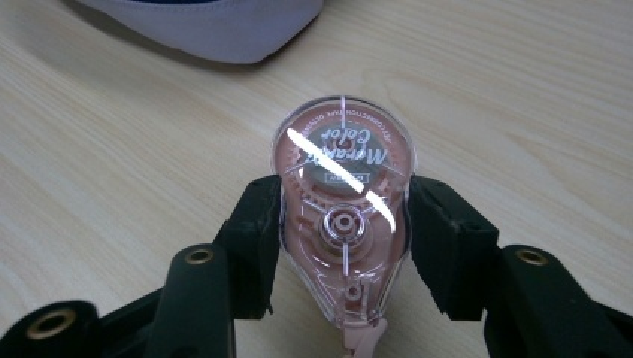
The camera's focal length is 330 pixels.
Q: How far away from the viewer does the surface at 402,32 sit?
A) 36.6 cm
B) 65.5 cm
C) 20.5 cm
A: C) 20.5 cm
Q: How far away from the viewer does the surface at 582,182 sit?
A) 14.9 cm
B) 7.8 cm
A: A) 14.9 cm
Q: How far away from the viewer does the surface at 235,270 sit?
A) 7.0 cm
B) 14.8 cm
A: A) 7.0 cm
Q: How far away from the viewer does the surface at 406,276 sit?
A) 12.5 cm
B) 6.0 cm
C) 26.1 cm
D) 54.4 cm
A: A) 12.5 cm
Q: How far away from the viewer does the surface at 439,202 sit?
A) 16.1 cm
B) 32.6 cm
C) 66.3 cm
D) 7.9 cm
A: D) 7.9 cm
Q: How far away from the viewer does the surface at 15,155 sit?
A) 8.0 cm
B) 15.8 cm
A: B) 15.8 cm
